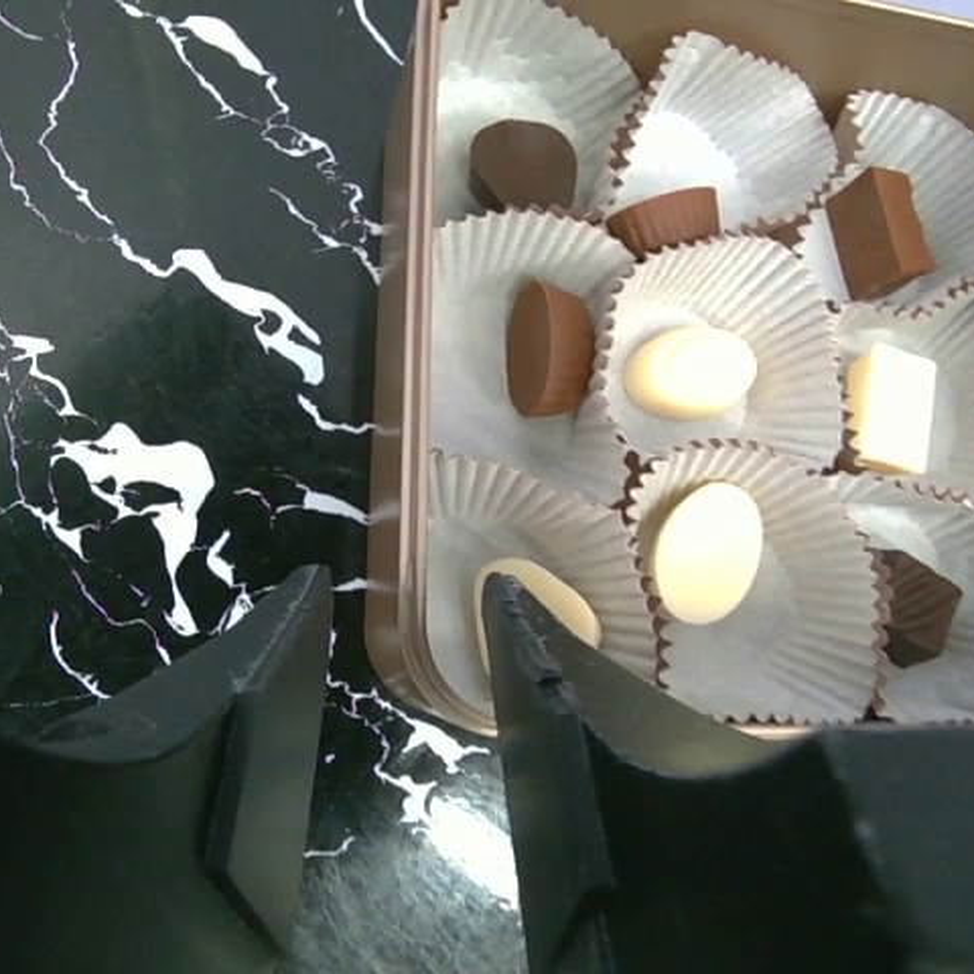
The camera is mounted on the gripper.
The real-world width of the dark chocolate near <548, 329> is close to 2.4 cm.
